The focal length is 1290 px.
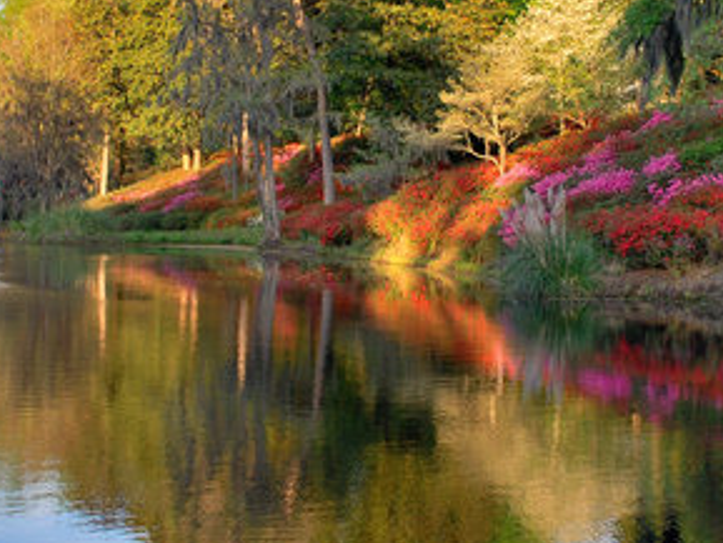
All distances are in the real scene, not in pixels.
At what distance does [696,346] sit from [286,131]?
103 feet

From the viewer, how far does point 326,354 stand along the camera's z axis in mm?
20426

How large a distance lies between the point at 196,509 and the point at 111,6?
53984mm

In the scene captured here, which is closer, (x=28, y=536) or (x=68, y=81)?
(x=28, y=536)

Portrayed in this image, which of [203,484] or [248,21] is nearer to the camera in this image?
[203,484]

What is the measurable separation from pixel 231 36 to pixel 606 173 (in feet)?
59.4

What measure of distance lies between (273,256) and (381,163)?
511 cm

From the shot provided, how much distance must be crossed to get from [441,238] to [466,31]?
10.7 m

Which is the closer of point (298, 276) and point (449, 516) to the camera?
point (449, 516)

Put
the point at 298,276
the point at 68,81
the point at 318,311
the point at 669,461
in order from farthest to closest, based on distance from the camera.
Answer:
the point at 68,81
the point at 298,276
the point at 318,311
the point at 669,461

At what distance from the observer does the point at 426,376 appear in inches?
720

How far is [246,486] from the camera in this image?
476 inches

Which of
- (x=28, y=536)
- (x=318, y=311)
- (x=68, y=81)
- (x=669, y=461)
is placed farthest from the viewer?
(x=68, y=81)

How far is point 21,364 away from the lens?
1968 centimetres

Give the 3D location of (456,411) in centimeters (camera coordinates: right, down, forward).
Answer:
(114, 165, 1572)

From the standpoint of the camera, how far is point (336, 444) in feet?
45.8

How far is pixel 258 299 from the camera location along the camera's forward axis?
2955 cm

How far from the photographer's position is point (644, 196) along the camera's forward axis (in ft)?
101

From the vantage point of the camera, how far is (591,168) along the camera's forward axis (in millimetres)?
33982

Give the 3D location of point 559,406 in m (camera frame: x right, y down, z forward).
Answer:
(2.42, 1.63, 16.03)

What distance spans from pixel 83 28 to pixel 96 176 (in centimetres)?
1242

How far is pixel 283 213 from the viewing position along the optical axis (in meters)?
49.7

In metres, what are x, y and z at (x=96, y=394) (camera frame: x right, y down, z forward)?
(-3.44, 1.56, 16.98)
